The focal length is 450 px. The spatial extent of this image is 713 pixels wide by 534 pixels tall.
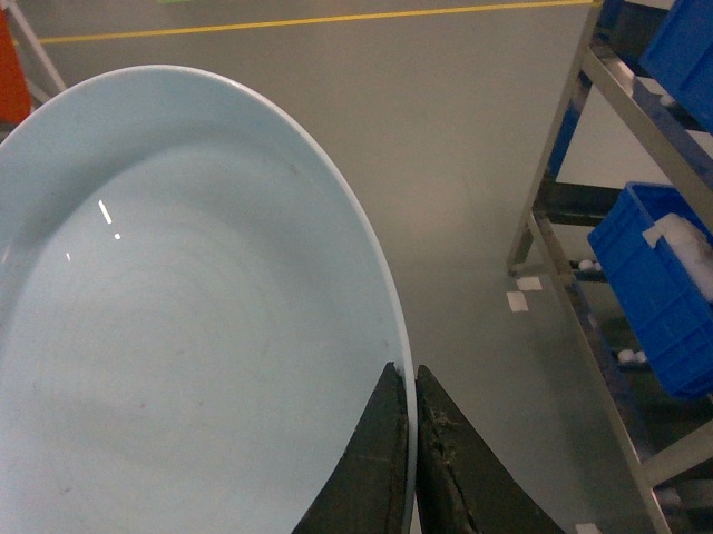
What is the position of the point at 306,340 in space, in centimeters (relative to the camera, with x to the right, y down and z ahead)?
(-1.5, 1.6, 11.7)

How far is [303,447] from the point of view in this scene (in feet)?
0.371

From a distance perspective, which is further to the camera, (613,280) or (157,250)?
(613,280)

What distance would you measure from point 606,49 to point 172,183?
3.002 feet

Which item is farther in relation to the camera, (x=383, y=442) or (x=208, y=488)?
(x=208, y=488)

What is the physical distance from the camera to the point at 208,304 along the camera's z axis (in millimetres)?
130

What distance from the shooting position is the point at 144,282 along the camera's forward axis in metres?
0.141

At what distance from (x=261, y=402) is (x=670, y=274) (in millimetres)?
908

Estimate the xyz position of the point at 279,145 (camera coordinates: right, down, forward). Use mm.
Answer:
(-22, -34, 114)

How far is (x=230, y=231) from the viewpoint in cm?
13.1

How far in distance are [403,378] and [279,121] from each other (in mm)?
65

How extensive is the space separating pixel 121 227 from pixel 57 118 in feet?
0.118

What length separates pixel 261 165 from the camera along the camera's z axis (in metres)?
0.122

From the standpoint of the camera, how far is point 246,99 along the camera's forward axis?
11.0 centimetres

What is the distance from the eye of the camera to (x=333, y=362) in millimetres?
112

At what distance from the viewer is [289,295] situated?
4.75 inches

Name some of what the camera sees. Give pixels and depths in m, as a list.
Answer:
- stainless-steel shelf (554,149): 0.979 m
- blue tray (657,295): 0.837 m

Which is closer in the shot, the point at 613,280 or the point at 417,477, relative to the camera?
the point at 417,477
